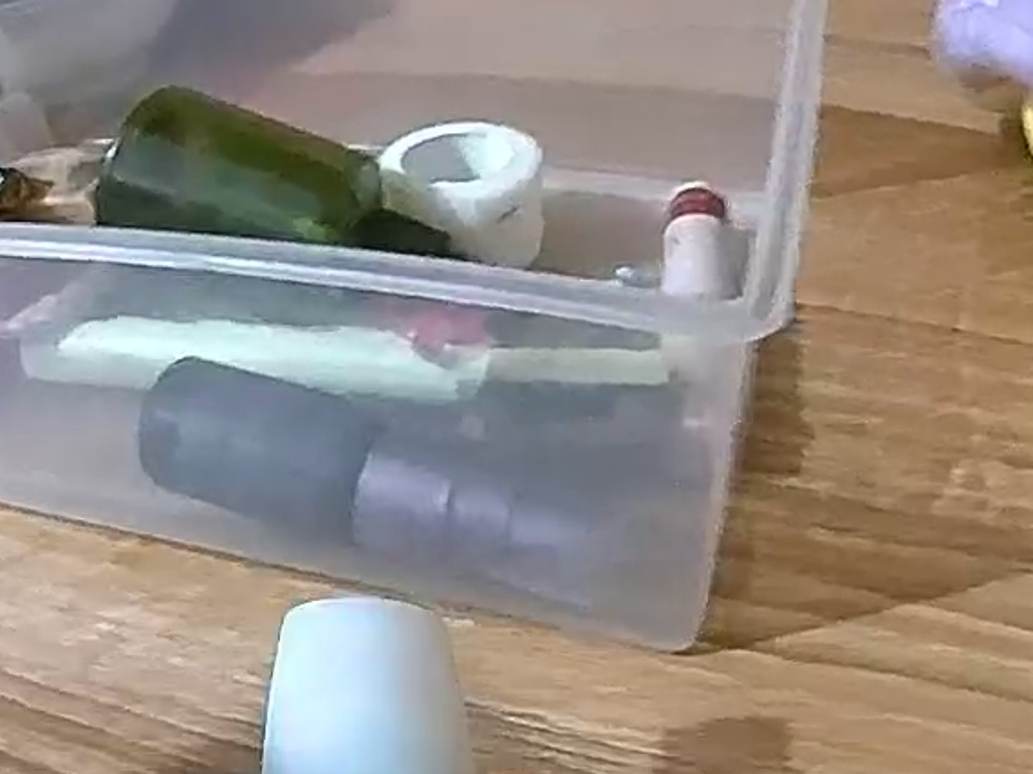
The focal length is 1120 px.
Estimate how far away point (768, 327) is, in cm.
12.3
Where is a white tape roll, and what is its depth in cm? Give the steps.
Location: (463, 181)
Endpoints: (384, 191), (540, 195)
Apparent size = sqrt((540 - 384)**2 + (195 - 191)**2) = 156 px
Real size ~ 3.4 cm
Distance from the camera = focal length * real size / apparent size = 1120 * 3.4 / 156 = 24.4 cm
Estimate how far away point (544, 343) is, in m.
0.14
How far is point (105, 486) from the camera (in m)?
0.21
